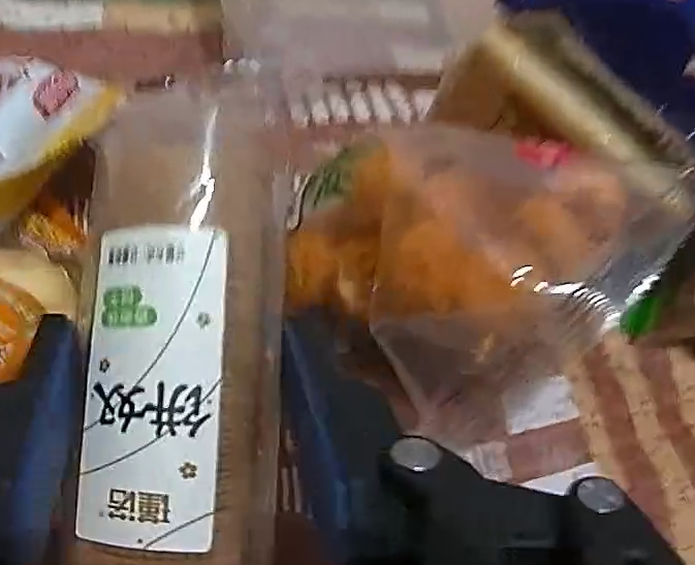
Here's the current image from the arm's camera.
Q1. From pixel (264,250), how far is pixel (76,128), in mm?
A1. ~68 mm.

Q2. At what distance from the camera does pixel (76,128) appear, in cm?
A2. ~13.9 cm.

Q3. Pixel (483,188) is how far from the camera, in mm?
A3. ~126 mm.

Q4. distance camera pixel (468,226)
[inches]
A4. ~4.9 in.

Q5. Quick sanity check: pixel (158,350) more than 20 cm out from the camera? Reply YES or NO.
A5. NO.

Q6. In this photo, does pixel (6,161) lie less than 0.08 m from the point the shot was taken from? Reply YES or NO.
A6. NO.

